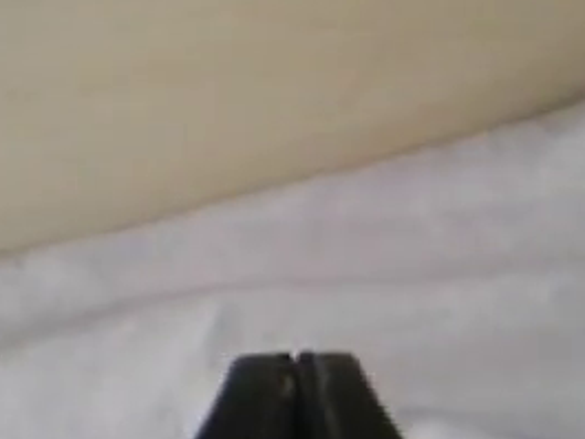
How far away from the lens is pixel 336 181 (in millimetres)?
273

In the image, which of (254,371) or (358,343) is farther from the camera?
(358,343)

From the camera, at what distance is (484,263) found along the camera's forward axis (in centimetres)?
27.1

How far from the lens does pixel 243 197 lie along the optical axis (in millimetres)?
271

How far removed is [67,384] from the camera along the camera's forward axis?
26.1cm

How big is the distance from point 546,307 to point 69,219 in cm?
11.9

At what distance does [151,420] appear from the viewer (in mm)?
260

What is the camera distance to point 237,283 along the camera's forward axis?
26.7 centimetres

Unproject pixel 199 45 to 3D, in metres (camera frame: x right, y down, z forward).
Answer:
(-0.024, -0.045, 0.278)

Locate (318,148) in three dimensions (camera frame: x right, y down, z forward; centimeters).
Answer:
(0.7, -1.8, 27.4)

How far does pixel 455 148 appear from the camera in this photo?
276 mm

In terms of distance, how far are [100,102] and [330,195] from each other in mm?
63

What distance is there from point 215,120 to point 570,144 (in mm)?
91

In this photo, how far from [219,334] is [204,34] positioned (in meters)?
0.077

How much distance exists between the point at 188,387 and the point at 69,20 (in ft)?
0.322

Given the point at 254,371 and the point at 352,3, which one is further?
the point at 352,3

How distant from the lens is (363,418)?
0.329ft

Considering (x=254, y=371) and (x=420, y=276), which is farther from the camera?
(x=420, y=276)

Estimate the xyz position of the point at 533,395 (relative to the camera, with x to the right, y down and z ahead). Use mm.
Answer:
(58, 42, 265)

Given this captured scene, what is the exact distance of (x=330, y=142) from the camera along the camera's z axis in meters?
0.275
